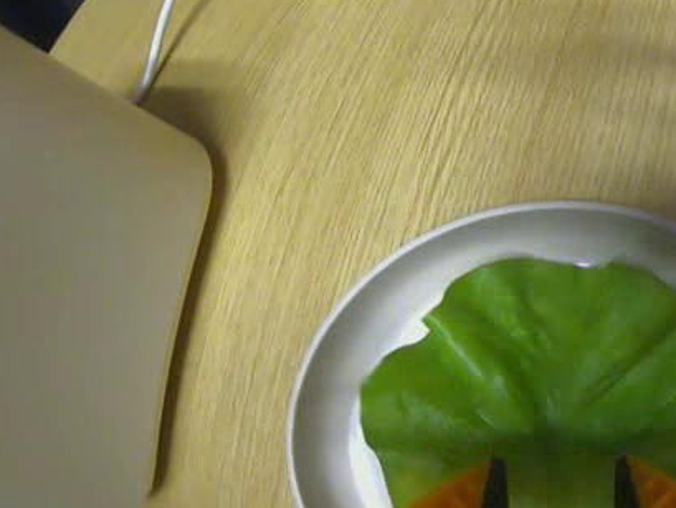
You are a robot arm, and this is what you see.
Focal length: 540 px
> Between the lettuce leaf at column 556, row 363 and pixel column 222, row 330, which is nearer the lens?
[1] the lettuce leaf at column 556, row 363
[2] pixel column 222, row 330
1
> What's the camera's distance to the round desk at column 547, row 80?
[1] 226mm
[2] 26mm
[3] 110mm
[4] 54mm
1
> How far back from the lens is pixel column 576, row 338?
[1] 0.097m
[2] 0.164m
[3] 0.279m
2
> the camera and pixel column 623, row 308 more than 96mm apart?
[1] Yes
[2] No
1
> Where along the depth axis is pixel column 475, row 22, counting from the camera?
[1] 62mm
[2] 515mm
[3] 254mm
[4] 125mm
3
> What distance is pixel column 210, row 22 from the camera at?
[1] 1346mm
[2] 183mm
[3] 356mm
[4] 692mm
3
